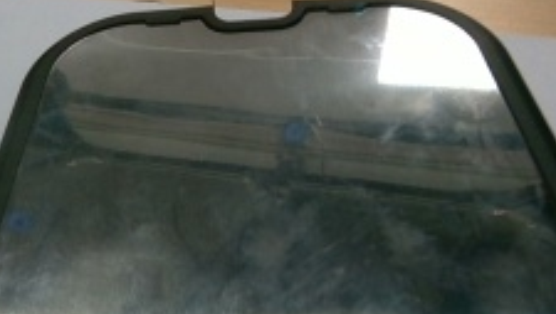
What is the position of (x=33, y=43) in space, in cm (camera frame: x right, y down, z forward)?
(-10.8, -5.0, 22.4)

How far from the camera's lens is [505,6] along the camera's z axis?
0.273 meters

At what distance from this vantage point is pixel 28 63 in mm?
216

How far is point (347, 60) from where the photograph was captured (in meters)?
0.076

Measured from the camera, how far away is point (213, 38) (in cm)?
7.8

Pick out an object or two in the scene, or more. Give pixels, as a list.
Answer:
- flat shiny lid (297, 228)

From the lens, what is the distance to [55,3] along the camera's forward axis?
24.4 centimetres

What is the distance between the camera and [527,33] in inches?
10.23

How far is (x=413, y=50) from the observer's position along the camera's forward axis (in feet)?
0.266

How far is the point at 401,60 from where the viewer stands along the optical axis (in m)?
0.077

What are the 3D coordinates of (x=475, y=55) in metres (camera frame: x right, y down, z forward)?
(0.027, -0.014, 0.077)
